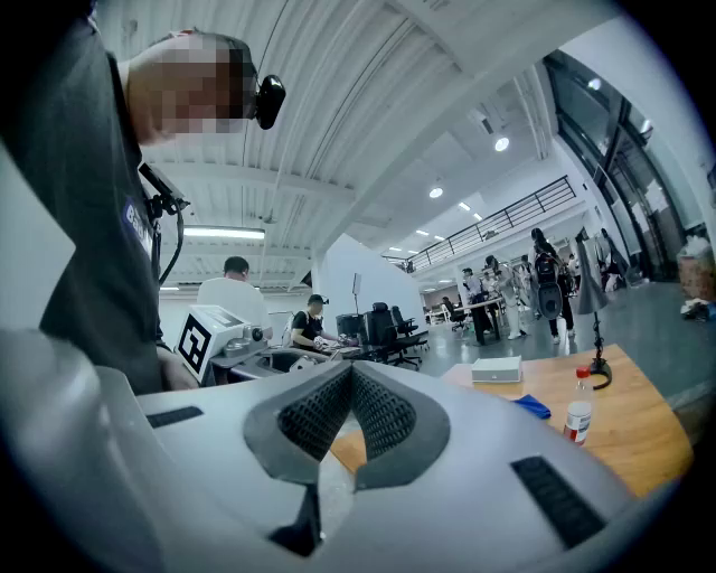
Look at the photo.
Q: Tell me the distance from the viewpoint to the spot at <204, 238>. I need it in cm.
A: 244.3 cm
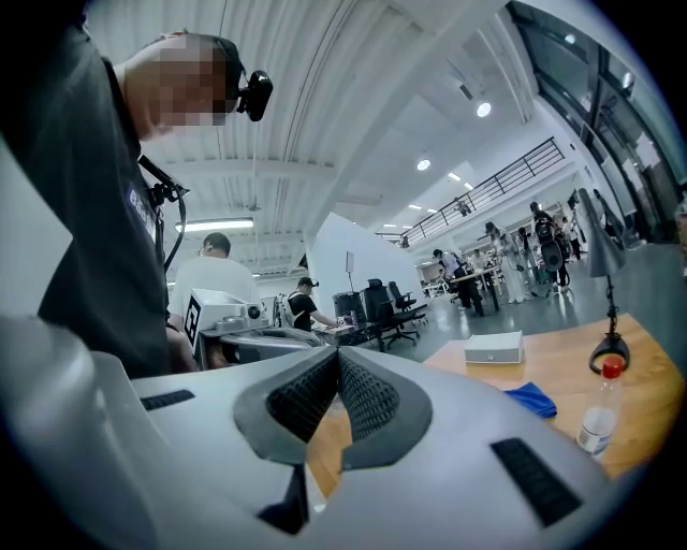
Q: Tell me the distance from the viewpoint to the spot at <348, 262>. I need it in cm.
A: 318.7 cm
